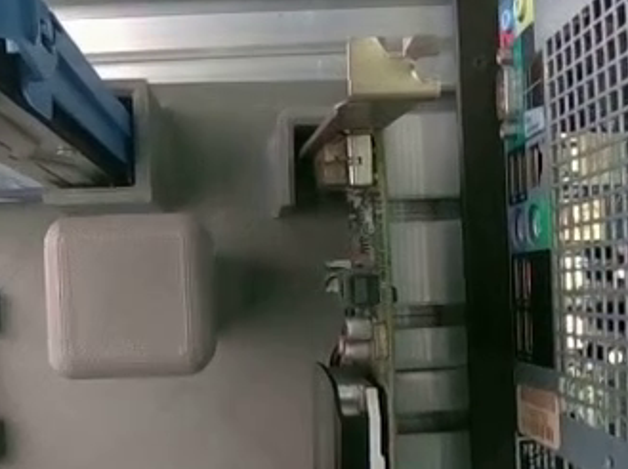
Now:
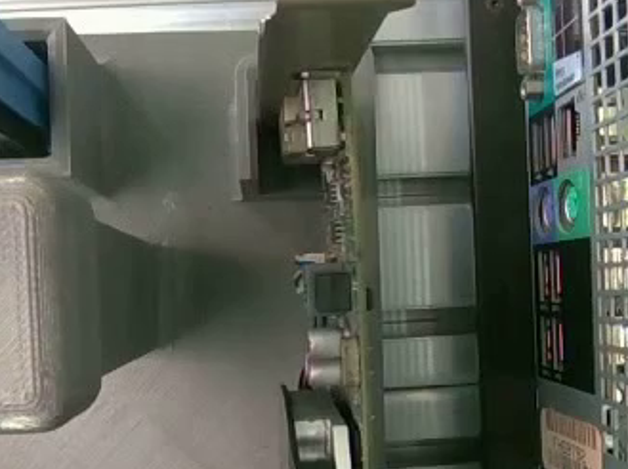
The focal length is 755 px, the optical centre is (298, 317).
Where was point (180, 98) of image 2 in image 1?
[227, 135]
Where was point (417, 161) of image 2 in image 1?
[416, 185]
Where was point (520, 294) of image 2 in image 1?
[500, 293]
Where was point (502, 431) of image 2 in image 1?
[486, 403]
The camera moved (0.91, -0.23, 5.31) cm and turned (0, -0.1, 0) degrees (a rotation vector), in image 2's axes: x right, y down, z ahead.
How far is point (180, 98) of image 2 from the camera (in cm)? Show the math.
Match in image 1: (227, 135)
Lens distortion: small
Corrected for the turn = (227, 135) rotated by (0, 0.1, 0) degrees = (228, 135)
Parallax in x = 228 - 180 = 48 px
Pixels from centre = 228 - 298 = -70 px
Depth = (focal length · move right - pixels from centre · move ahead) / parallax = (755 · 0.91 - (-70) · 5.31) / 48 = (687.05 - (-371.7)) / 48 = 1058.75 / 48 = 22.1 cm
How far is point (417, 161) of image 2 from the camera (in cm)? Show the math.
Match in image 1: (416, 185)
Lens distortion: small
Corrected for the turn = (416, 185) rotated by (0, 0.1, 0) degrees = (417, 185)
Parallax in y = 185 - 161 = 24 px
Pixels from centre = 185 - 317 = -132 px
Depth = (focal length · move down - pixels from centre · move ahead) / parallax = (755 · (-0.23) - (-132) · 5.31) / 24 = (-173.65 - (-700.92)) / 24 = 527.27 / 24 = 22.0 cm
